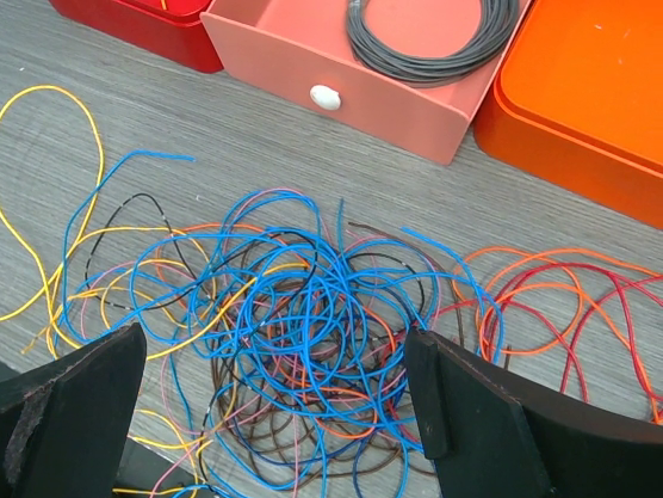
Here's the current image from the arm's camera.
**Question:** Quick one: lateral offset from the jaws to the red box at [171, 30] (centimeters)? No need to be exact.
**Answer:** Left by 8 centimeters

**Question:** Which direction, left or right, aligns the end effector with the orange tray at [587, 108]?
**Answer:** Right

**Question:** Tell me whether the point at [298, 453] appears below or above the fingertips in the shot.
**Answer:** Below

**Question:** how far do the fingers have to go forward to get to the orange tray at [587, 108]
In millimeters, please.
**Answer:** ~210 millimeters

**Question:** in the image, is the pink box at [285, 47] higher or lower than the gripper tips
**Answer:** Higher

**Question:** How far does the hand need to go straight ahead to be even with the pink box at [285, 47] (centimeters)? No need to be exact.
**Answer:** ~21 centimeters

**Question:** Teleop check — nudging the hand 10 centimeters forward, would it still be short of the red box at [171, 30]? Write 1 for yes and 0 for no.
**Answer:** 1

